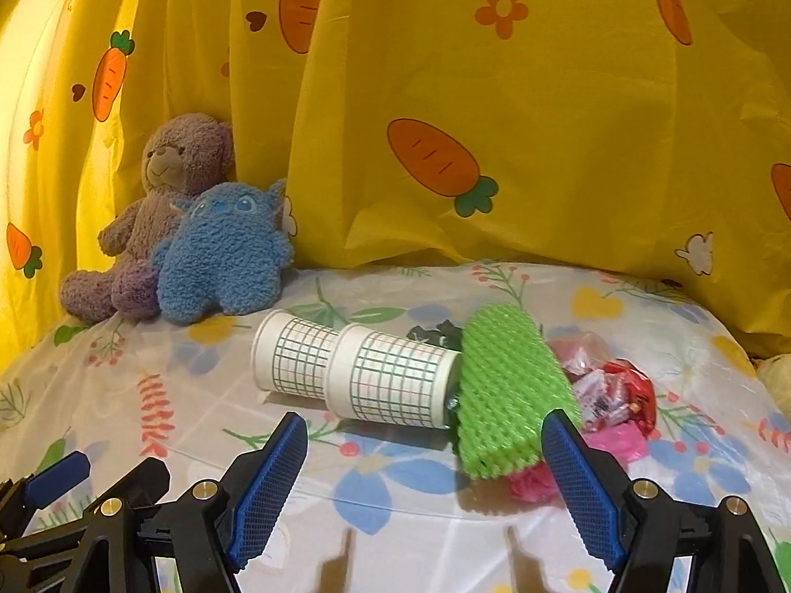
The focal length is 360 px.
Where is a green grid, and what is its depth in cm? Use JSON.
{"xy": [361, 374], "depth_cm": 21.6}
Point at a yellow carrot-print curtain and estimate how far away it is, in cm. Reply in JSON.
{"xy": [540, 124], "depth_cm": 34.0}
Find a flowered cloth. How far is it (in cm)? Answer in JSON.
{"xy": [425, 527], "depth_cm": 18.1}
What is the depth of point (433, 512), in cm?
18.9
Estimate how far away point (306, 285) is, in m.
0.44
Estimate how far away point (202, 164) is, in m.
0.44
